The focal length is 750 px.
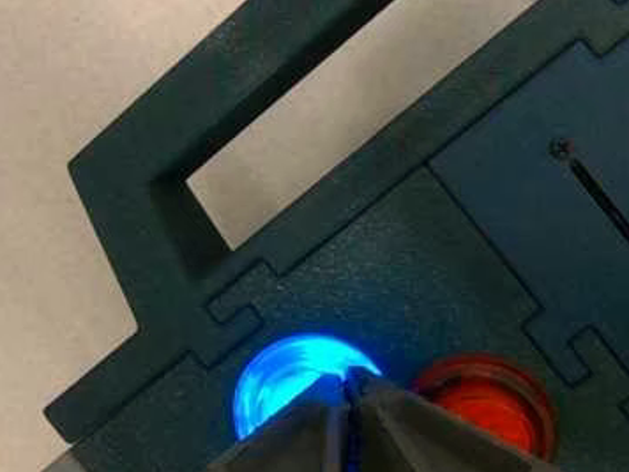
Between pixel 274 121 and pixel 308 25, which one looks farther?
pixel 274 121

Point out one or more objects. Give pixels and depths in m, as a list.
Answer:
- red button (485, 398): 0.144 m

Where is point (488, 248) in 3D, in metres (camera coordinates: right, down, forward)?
(0.034, 0.002, 0.146)

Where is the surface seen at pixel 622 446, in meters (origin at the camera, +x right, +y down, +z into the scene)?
(0.061, 0.041, 0.147)

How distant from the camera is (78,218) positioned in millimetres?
250

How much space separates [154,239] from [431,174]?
0.058 m

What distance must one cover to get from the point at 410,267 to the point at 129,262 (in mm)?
58

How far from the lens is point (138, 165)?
15.4 centimetres

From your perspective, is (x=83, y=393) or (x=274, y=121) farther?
(x=274, y=121)

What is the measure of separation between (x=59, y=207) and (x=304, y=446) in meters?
0.177

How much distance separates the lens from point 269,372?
0.493 feet

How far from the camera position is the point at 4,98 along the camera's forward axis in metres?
0.249

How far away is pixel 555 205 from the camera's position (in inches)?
5.67

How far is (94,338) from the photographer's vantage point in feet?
0.834

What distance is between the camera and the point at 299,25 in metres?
0.146

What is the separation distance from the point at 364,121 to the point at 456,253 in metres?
0.100

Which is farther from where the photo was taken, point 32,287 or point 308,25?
point 32,287

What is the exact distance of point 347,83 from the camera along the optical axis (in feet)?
0.778
